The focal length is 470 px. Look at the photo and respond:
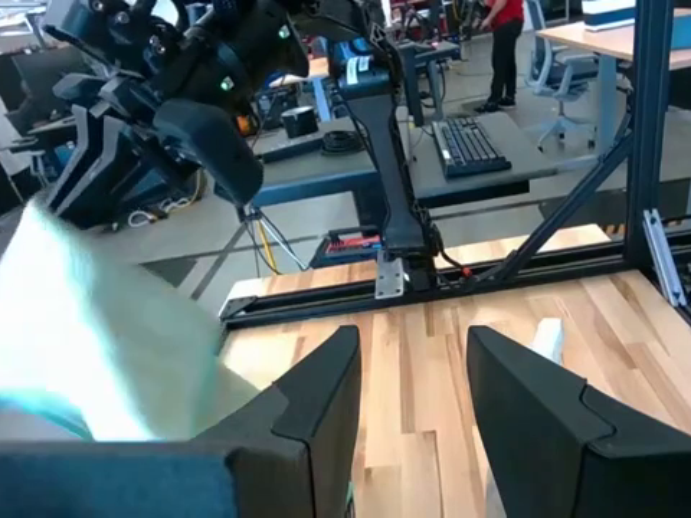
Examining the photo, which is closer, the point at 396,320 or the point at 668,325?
the point at 668,325

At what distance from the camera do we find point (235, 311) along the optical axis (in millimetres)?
905

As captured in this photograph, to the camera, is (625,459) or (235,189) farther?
(235,189)

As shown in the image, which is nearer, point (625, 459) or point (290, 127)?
point (625, 459)

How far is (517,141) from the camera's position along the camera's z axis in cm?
122.9

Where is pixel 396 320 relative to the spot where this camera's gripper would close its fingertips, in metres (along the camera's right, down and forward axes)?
(0.072, 0.084, 0.685)

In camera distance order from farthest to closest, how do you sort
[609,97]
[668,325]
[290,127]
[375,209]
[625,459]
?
[609,97], [375,209], [290,127], [668,325], [625,459]

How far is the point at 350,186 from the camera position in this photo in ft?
3.713

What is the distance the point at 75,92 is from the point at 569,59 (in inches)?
174.58

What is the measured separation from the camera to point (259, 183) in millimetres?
277

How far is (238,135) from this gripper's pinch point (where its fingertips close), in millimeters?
191

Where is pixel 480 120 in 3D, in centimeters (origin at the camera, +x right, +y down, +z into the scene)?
(42.9, -44.2, 146.3)

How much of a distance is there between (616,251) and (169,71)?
2.547ft

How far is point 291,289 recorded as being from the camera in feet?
3.132

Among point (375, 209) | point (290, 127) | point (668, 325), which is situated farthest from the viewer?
point (375, 209)

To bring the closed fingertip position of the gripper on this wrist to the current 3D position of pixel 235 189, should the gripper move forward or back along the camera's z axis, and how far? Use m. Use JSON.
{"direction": "forward", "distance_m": 0.160}

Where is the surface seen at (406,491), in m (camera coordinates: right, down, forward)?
(0.069, 0.259, 0.512)

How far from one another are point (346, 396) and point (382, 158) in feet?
2.003

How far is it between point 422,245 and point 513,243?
273 millimetres

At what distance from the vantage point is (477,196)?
43.90 inches

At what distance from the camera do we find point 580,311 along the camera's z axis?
0.700 metres

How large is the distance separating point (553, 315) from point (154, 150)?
0.626 m

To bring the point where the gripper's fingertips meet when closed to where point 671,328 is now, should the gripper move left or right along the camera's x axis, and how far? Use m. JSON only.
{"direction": "right", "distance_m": 0.440}

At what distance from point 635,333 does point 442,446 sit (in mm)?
328

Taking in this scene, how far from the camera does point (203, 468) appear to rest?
0.117 feet

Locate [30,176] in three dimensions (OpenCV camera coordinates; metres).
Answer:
(-3.379, -0.891, 5.187)

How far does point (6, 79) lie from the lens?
4.554 m
